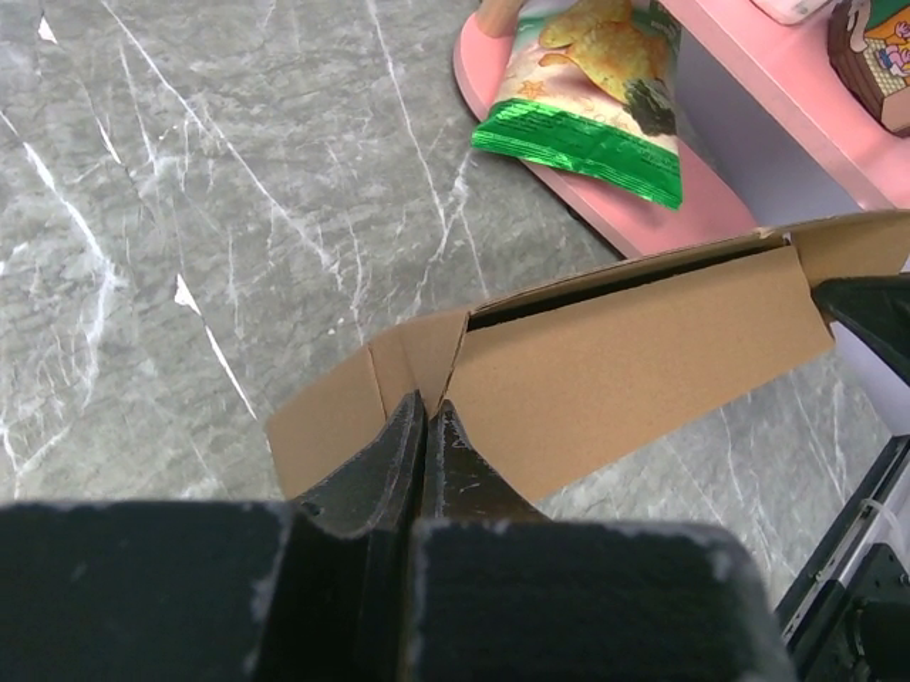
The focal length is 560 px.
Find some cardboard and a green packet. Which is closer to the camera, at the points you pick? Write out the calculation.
Cardboard: at (563, 375), depth ≈ 19.6 cm
Green packet: at (583, 105), depth ≈ 42.3 cm
Comparison: 19.6 < 42.3
Closer to the camera: cardboard
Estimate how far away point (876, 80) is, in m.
0.38
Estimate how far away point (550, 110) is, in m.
0.42
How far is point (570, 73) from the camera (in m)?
0.42
